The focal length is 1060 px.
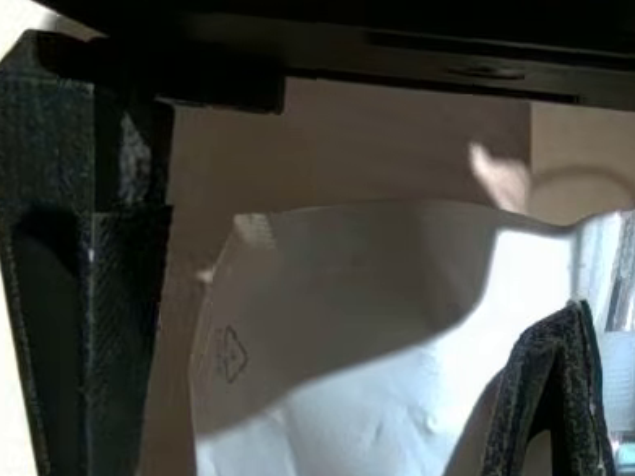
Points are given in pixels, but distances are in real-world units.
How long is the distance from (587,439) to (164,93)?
0.089 meters

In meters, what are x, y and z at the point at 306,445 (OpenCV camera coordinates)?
(-0.001, 0.029, 0.146)

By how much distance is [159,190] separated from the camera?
0.169 meters

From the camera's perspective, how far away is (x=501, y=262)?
0.429 ft

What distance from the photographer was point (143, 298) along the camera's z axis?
0.164 m

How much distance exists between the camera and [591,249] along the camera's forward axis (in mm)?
124

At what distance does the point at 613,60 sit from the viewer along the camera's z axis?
5.08 inches

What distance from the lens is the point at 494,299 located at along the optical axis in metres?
0.129

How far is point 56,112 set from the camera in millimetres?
148

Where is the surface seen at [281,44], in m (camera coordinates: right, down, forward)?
(-0.004, -0.025, 0.148)

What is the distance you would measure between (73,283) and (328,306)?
0.034 m

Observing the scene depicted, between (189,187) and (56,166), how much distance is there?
162mm

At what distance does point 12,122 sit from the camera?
149 mm

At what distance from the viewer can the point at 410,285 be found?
0.138 metres

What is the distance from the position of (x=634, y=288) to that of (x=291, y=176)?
205 millimetres

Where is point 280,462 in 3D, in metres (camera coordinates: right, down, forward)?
(-0.005, 0.032, 0.152)

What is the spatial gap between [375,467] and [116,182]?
0.053 m
